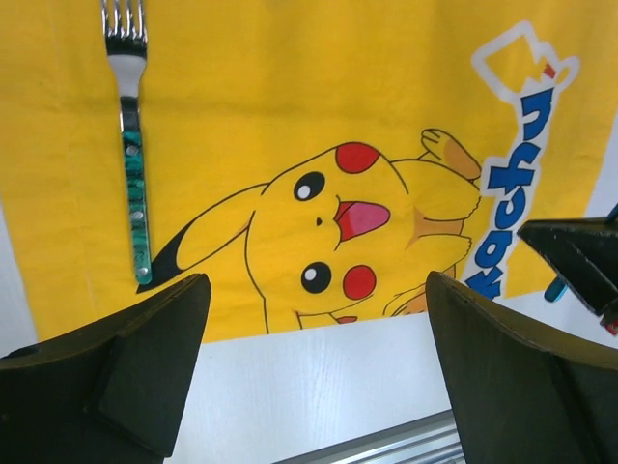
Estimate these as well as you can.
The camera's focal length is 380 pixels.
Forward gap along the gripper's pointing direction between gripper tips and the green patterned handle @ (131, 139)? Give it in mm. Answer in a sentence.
Along the gripper's pointing direction, the green patterned handle @ (131, 139) lies ahead of the fingertips by 129 mm.
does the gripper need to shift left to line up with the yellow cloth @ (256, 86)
Yes
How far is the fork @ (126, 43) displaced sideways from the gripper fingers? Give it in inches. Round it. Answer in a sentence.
The off-center distance of the fork @ (126, 43) from the gripper centerline is 5 in to the left.
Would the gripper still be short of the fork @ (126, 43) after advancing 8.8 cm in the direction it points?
Yes
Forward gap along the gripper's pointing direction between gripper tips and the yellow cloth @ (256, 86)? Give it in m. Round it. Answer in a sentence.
Depth-wise, along the approach, the yellow cloth @ (256, 86) lies in front of the fingers by 0.17 m.
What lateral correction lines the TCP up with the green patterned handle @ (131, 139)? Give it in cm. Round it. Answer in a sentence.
The lateral move that lines the hand up with the green patterned handle @ (131, 139) is 13 cm to the left.
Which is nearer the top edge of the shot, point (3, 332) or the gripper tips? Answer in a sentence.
The gripper tips are nearer the top of the shot than point (3, 332).
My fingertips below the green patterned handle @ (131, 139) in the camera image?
Yes.
